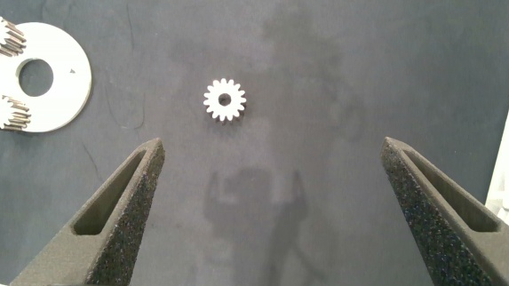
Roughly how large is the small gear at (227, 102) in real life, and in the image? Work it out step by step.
True size ≈ 4.9 cm
Edges: (210, 85), (240, 115)
Apparent size = √((240 − 210)² + (115 − 85)²) = 42 px
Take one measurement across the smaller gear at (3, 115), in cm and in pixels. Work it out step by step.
True size ≈ 3.9 cm
Edges: (3, 96), (3, 129)
Apparent size = 129 − 96 = 33 px
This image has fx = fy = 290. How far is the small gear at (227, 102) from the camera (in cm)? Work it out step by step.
Distance from the camera = focal length × true size / apparent size = 290 × 4.9 / 42 = 33.8 cm
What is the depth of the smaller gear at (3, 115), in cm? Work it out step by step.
Distance from the camera = focal length × true size / apparent size = 290 × 3.9 / 33 = 34.3 cm
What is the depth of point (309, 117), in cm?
37.1
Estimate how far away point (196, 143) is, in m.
0.37
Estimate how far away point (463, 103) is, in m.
0.37
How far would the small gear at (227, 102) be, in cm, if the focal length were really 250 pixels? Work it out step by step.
Distance from the camera = focal length × true size / apparent size = 250 × 4.9 / 42 = 29.2 cm
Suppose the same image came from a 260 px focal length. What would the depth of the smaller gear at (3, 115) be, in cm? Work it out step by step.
Distance from the camera = focal length × true size / apparent size = 260 × 3.9 / 33 = 30.7 cm
